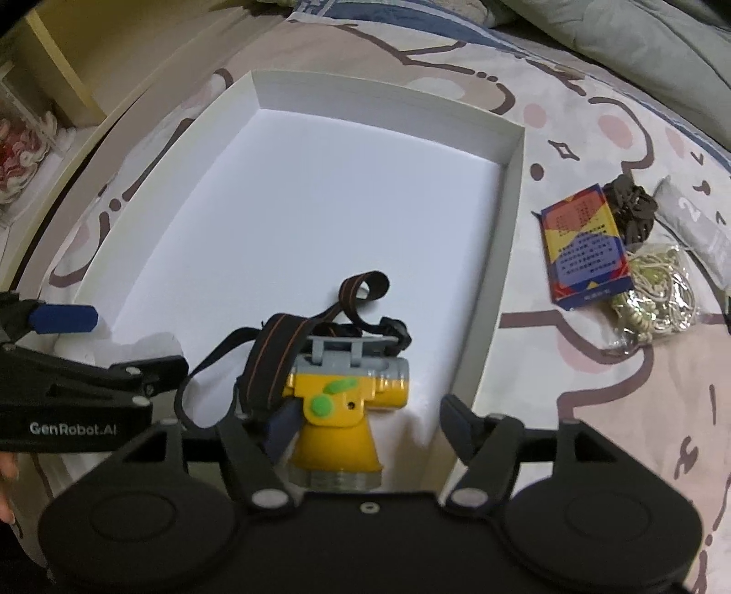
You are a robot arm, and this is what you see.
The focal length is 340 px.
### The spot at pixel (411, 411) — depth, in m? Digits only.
0.205

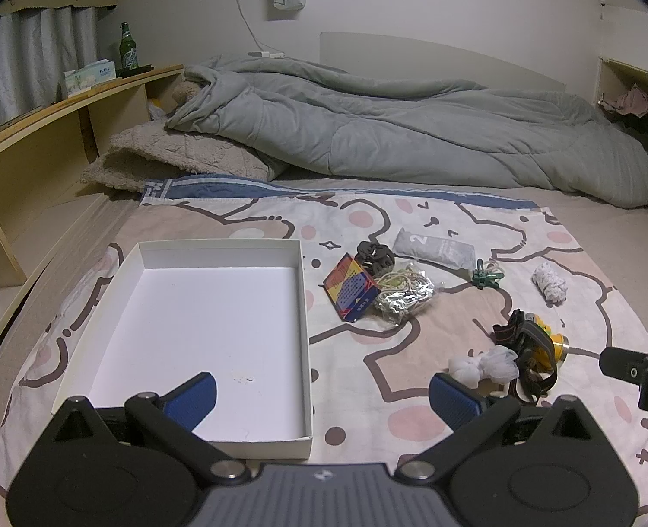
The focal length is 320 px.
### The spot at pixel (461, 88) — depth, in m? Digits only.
1.031

